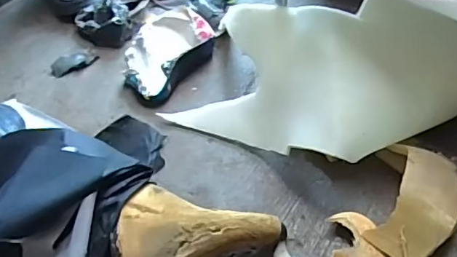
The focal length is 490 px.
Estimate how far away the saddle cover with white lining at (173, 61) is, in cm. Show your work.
Endpoints: (128, 88), (202, 17)
True span ≈ 21.3 cm
Span in pixels = √((202 - 128)² + (88 - 17)²) = 103 px
Distance from the camera = focal length × true span / span in pixels = 490 × 21.3 / 103 = 101.3 cm
